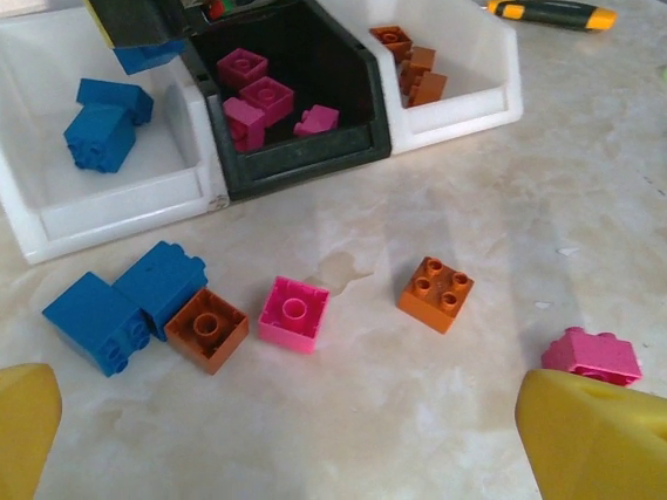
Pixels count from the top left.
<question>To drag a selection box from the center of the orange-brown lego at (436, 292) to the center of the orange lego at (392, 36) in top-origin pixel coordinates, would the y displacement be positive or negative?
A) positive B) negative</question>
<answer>B</answer>
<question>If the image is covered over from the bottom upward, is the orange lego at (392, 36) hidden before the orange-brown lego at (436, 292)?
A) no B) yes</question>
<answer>A</answer>
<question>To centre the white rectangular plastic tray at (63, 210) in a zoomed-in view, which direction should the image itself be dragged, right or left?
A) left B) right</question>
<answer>B</answer>
